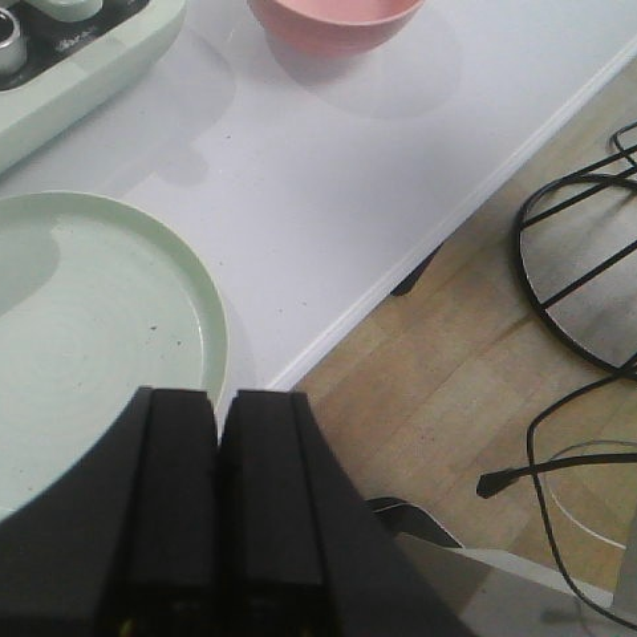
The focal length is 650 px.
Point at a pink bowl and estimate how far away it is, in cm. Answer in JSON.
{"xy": [323, 27], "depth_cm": 41.9}
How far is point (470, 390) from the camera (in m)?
1.25
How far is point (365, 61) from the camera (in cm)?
47.8
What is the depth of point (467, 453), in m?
1.20
